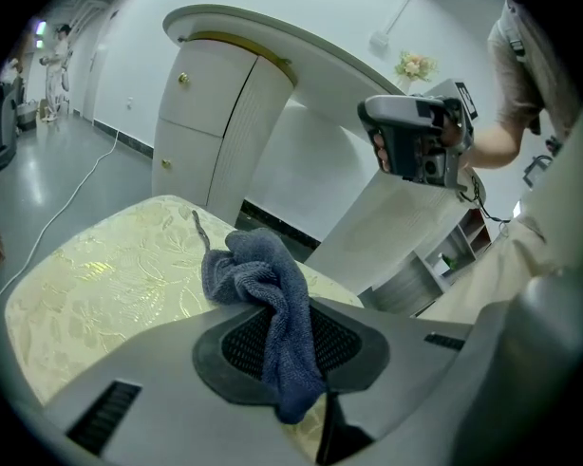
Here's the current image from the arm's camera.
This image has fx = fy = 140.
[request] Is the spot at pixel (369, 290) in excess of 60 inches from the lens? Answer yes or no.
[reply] No
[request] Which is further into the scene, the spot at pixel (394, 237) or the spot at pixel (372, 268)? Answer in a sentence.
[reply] Between the spot at pixel (394, 237) and the spot at pixel (372, 268), the more distant from the lens is the spot at pixel (372, 268).
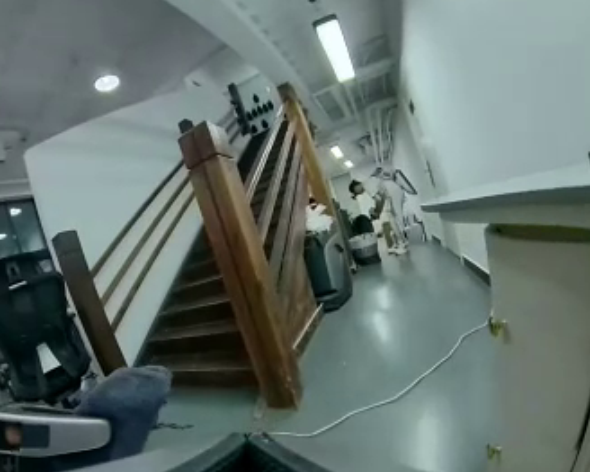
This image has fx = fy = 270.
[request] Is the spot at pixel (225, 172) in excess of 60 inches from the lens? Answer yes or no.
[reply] No
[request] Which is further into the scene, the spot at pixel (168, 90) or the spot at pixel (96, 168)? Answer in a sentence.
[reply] Between the spot at pixel (168, 90) and the spot at pixel (96, 168), the more distant from the lens is the spot at pixel (168, 90).
